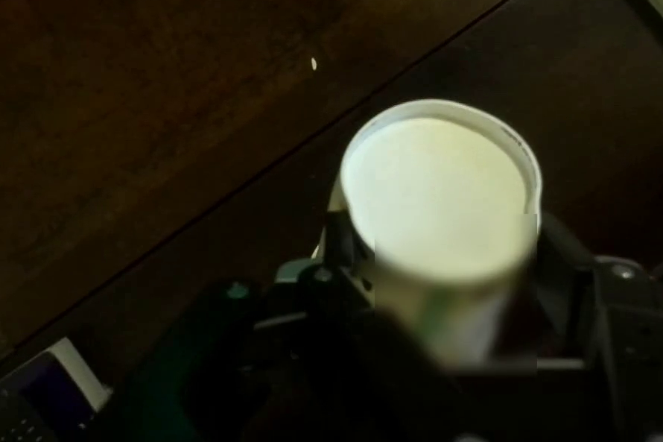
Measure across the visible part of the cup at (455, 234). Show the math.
True size ≈ 5.7 cm
Opposite edges: (337, 180), (524, 266)
Apparent size = √((524 − 337)² + (266 − 180)²) = 206 px
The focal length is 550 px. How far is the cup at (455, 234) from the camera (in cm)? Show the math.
Distance = focal length × true size ÷ apparent size = 550 × 5.7 ÷ 206 = 15.2 cm
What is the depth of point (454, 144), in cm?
16.7
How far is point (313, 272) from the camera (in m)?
0.125
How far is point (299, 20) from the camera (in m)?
0.405
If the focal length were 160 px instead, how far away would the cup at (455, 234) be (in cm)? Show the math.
Distance = focal length × true size ÷ apparent size = 160 × 5.7 ÷ 206 = 4.4 cm
